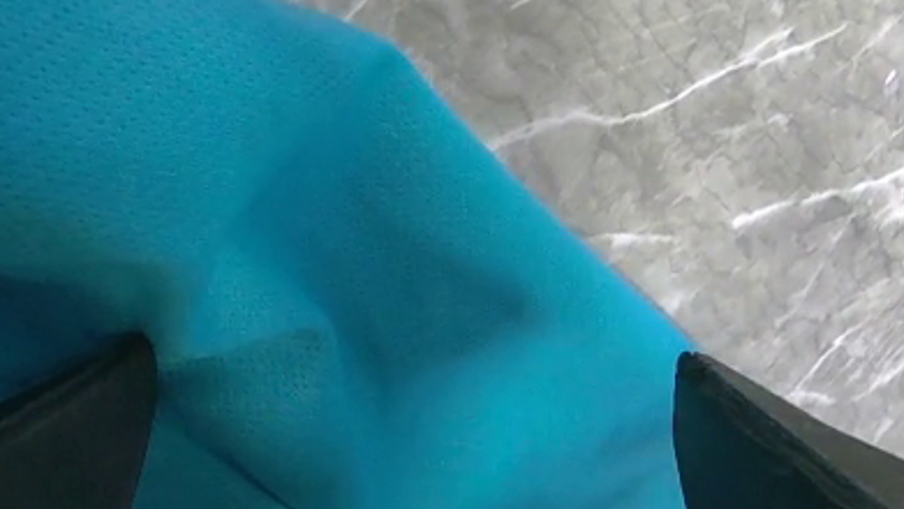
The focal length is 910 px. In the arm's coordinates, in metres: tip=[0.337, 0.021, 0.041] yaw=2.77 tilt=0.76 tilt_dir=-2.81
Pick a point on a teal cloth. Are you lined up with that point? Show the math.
Teal cloth: at (15, 133)
Going straight down, the gripper lands at: (328, 304)
Offset right in the image ≈ -0.049 m
Offset up in the image ≈ 0.043 m
Image right, in the arm's axes = (cos(yaw), sin(yaw)) = (cos(2.77), sin(2.77)) = (-0.932, 0.363)
Image up, in the arm's axes = (-sin(yaw), cos(yaw)) = (-0.363, -0.932)
Move = offset right × image right + offset up × image up = -0.049 × (-0.932, 0.363) + 0.043 × (-0.363, -0.932) = (0.030, -0.058) m
New position = tip + move = (0.337, 0.021) + (0.030, -0.058) = (0.367, -0.037) m
Distance to move = √(0.030² + (-0.058)²) = 0.065 m
Lined up (within 0.02 m)? 0.065 ≥ 0.02, so no
